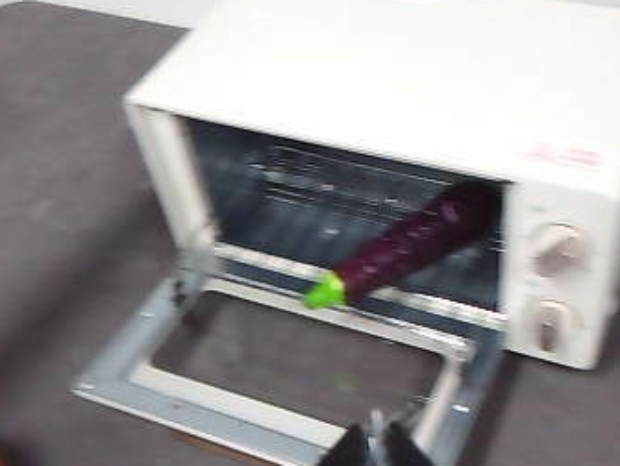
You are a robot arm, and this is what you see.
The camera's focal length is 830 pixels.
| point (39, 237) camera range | 828 mm |
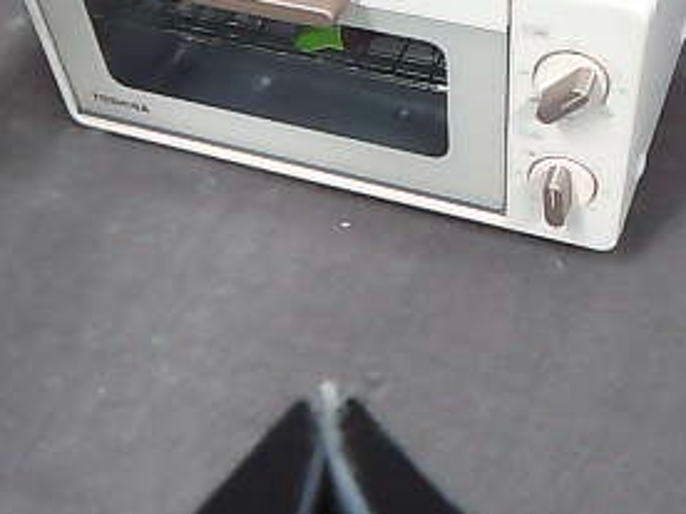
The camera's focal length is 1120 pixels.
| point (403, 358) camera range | 634 mm |
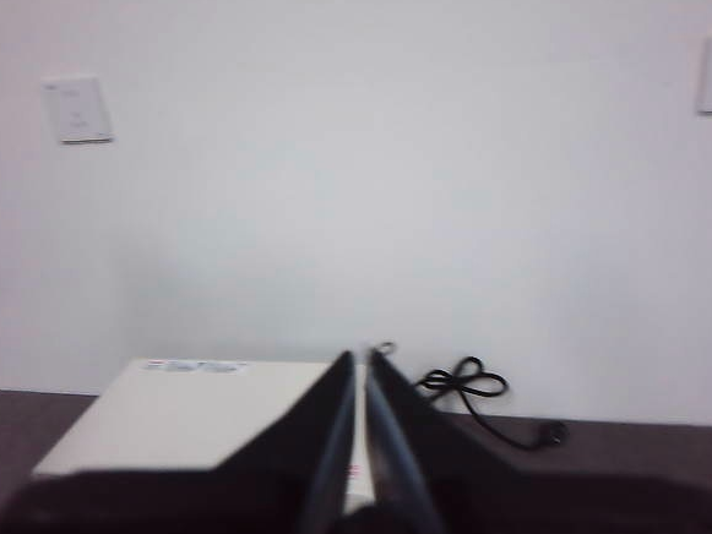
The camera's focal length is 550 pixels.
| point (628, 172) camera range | 707 mm |
